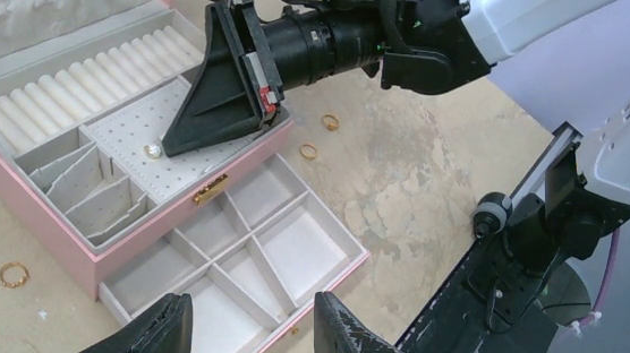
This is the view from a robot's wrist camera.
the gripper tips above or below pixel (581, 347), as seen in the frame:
above
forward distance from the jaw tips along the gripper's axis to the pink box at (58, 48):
12 in
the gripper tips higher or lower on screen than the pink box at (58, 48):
lower
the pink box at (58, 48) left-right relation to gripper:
left
